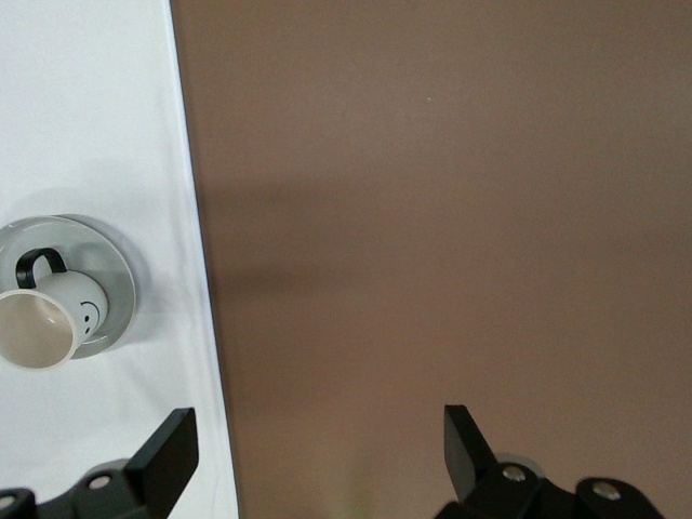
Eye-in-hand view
What is the fingertip distance to the handle? Use m. No need to be exact.
Answer:
0.44 m.
